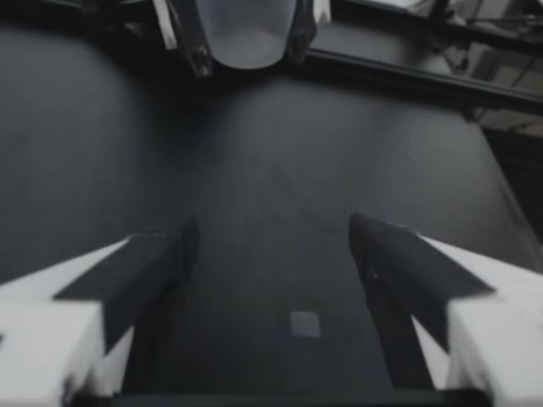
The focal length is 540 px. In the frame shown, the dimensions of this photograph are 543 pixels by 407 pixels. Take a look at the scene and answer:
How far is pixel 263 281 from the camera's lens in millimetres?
355

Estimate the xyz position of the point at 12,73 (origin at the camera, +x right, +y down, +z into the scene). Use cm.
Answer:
(-22.9, -10.6, 44.9)

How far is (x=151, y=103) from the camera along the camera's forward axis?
0.463 metres

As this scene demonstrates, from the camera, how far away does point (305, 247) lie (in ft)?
1.262

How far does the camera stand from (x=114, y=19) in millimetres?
491

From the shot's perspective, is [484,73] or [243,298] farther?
[484,73]

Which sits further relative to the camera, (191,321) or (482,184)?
(482,184)

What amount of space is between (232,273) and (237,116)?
17.3 cm

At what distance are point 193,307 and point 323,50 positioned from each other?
0.346m

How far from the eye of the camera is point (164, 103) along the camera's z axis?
467mm

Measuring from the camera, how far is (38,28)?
0.506m

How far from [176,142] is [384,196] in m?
0.175

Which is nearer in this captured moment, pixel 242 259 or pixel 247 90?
pixel 242 259

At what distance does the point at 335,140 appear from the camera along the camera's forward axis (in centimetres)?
48.6

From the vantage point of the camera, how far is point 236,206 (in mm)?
398

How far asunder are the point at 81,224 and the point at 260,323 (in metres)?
0.134

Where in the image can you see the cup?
(245, 33)

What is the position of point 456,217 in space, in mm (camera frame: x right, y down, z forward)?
(139, 14, 447)
